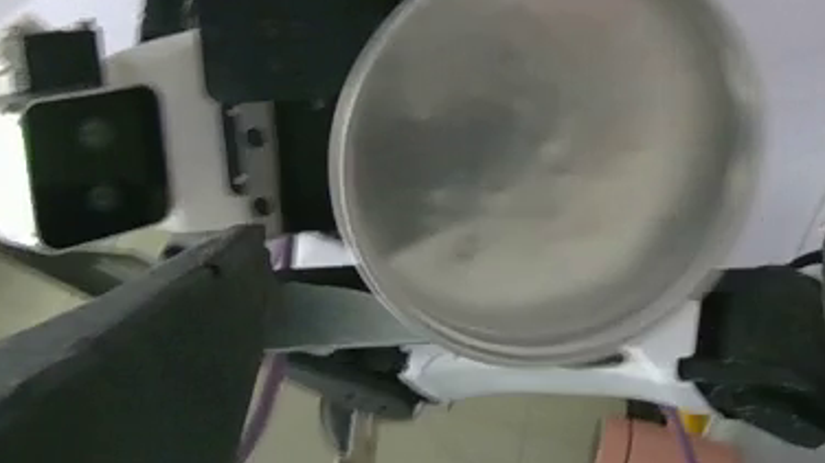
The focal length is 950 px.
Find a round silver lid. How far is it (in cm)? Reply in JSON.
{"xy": [543, 161], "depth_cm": 19.9}
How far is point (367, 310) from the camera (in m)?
0.25
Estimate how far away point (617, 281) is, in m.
0.20
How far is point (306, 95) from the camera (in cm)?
26.4
